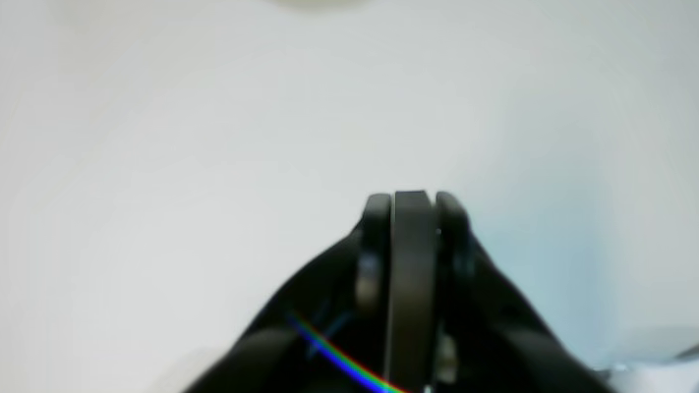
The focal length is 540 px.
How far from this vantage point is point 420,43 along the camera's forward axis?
281 millimetres

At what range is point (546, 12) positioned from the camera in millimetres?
294

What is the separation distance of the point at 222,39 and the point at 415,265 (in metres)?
0.214

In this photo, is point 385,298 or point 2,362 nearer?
point 385,298

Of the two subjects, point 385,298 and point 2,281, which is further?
point 2,281

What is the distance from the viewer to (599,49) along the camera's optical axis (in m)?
0.287

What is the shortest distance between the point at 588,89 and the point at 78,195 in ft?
0.812

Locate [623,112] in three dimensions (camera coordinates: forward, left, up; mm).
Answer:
(272, -144, 44)

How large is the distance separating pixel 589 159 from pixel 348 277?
0.686ft

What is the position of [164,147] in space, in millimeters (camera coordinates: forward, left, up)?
(251, 80, 20)

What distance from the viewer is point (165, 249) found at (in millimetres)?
233

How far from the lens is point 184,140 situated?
0.829ft

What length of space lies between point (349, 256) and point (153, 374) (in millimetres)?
151

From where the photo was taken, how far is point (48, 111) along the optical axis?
10.01 inches

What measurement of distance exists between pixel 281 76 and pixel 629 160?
0.584ft

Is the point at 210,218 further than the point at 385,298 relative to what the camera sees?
Yes

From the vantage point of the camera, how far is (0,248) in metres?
0.229

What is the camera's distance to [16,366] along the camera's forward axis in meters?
0.212

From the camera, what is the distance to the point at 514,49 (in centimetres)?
28.3

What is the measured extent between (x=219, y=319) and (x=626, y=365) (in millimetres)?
174

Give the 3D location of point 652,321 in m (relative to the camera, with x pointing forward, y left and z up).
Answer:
(0.229, -0.141, -0.058)
